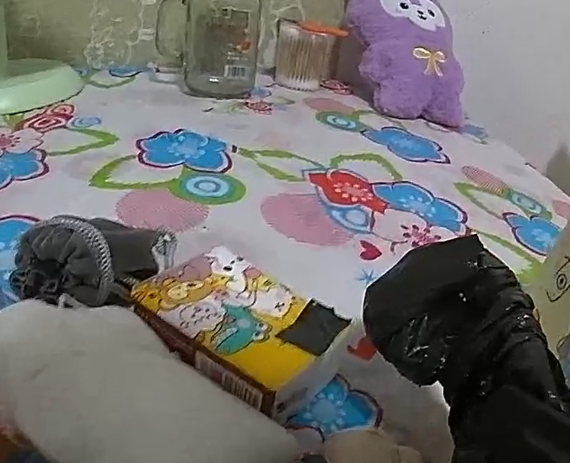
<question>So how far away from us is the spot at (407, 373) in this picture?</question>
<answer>6.7 in</answer>
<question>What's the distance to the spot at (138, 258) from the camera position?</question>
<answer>8.0 in</answer>
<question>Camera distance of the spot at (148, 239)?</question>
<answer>8.4 in</answer>
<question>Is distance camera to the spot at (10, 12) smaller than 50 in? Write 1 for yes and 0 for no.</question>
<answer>1</answer>
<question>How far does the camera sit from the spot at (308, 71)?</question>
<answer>23.9 in</answer>
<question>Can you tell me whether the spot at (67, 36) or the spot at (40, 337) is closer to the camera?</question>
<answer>the spot at (40, 337)</answer>
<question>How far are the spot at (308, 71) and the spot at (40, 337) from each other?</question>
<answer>21.0 in</answer>
